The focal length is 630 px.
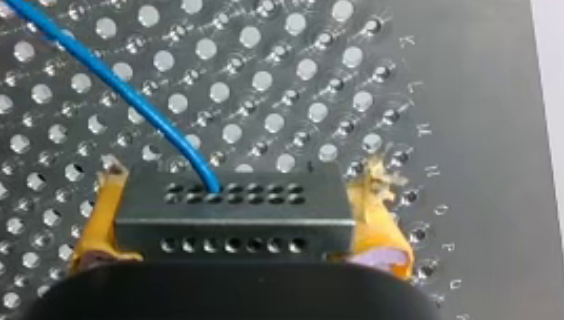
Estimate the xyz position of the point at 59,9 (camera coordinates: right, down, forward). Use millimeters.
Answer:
(-98, -66, 272)

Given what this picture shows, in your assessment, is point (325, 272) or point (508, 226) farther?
point (508, 226)

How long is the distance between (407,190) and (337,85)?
0.060 metres

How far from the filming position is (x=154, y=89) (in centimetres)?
28.3

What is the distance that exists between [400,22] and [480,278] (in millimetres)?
131

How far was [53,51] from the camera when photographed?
279 mm

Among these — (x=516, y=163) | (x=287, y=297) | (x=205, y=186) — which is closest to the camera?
(x=287, y=297)

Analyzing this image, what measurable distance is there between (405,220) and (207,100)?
109mm

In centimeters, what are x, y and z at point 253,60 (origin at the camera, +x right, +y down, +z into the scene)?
(-1.3, -4.4, 27.8)

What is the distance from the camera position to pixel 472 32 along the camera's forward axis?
0.271 meters

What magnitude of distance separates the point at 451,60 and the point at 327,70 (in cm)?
5.2

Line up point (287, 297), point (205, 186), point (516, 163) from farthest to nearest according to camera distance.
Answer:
point (516, 163) > point (205, 186) > point (287, 297)

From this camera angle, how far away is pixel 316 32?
0.895 ft

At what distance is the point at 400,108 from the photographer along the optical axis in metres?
0.284

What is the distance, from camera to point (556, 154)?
0.963ft

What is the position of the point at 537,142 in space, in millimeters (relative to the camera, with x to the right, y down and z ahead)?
(111, -8, 287)

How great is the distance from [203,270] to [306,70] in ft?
0.659

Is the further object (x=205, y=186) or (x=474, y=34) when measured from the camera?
(x=474, y=34)

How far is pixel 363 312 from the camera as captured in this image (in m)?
0.081

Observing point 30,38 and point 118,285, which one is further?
point 30,38

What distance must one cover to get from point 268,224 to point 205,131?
0.184 m

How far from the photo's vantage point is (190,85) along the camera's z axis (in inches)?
11.14

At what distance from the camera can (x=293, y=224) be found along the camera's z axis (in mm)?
112
